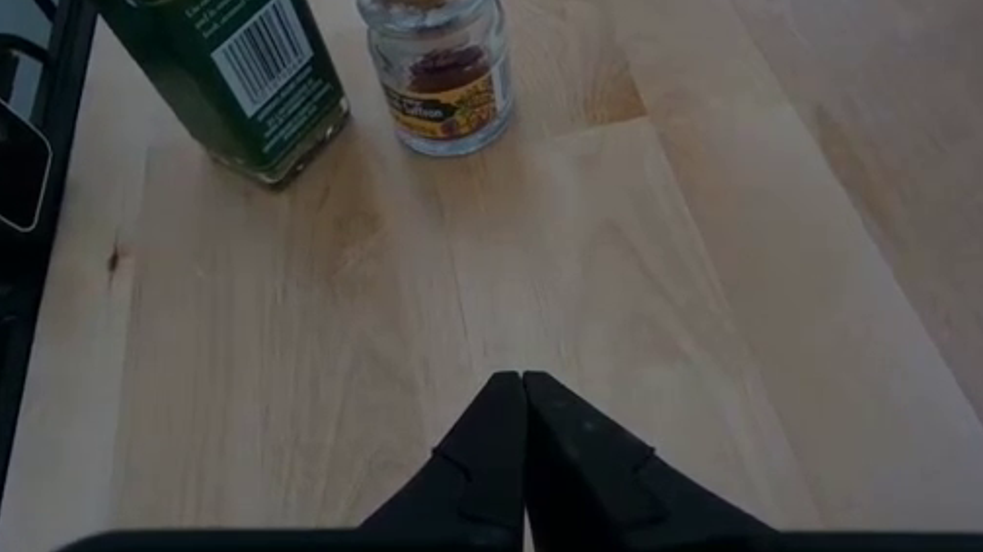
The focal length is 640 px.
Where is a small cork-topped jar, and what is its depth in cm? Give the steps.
Pixel: (437, 53)
Opposite edges: (370, 49), (504, 37)
Span in the image = √((504 - 370)² + (49 - 37)²) = 135 px
Actual span ≈ 3.9 cm
Depth = focal length × actual span / span in the image = 640 × 3.9 / 135 = 18.5 cm
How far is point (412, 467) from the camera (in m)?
0.160
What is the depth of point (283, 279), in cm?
19.3
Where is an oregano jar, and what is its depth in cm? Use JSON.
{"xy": [221, 43], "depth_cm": 17.0}
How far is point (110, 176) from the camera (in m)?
0.226
